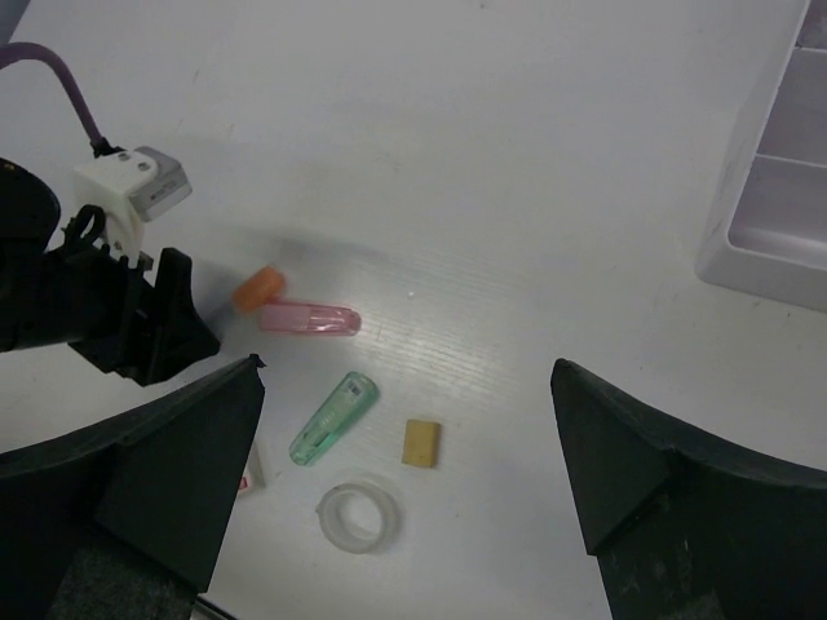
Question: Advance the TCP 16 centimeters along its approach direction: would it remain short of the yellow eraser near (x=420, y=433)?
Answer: No.

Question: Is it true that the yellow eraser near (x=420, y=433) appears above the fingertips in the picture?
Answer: No.

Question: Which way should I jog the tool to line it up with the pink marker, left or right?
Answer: Left.

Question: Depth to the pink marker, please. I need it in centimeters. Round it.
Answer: 41 centimeters.

